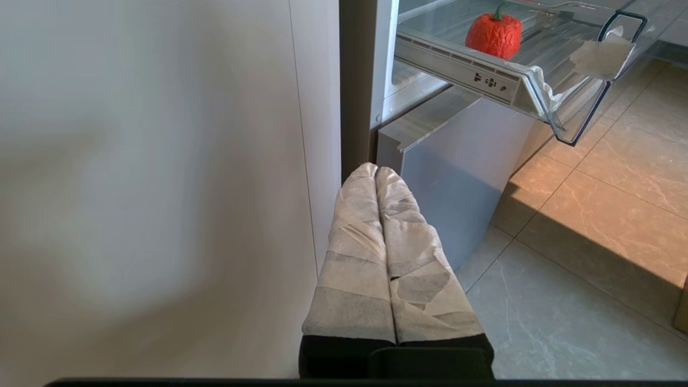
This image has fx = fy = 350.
The camera depth at the point at (281,21) is 0.331 m.
In the comparison between the pale cabinet panel at (162,187) and the fridge at (457,171), the closer to the camera is the pale cabinet panel.
In terms of distance to the camera, between the point at (214,280) and the point at (23,121) the larger belongs to the point at (214,280).
The point at (354,91) lies at roughly 0.475 m from the camera.
The distance between the lens and the point at (158,89) is 0.284 m.
